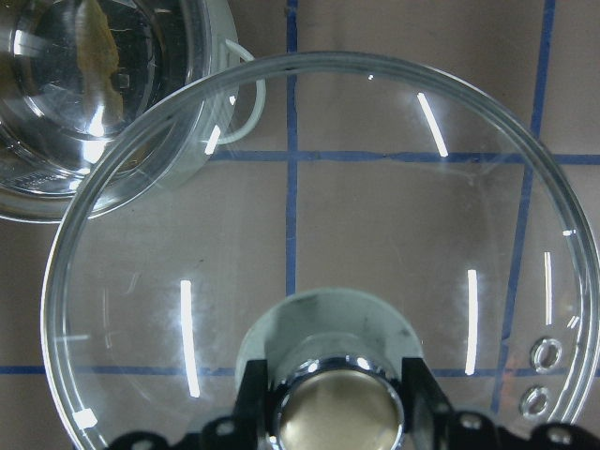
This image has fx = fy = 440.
- the point at x=221, y=83 z distance from camera (inches): 7.0
- camera-to-point at x=155, y=40 distance (inches): 14.3
- distance between the point at x=113, y=73 and the point at x=436, y=316 (inches): 15.4
